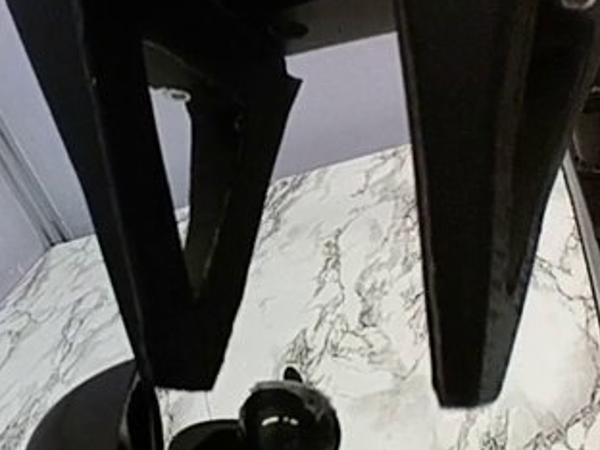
What's the camera depth reading for the spot at (412, 377), in cm?
40
What's the camera depth reading for the spot at (510, 295), in cm?
8
What's the camera depth reading for the spot at (514, 225), in cm?
8
What's the camera depth reading for the spot at (95, 347), in cm?
59
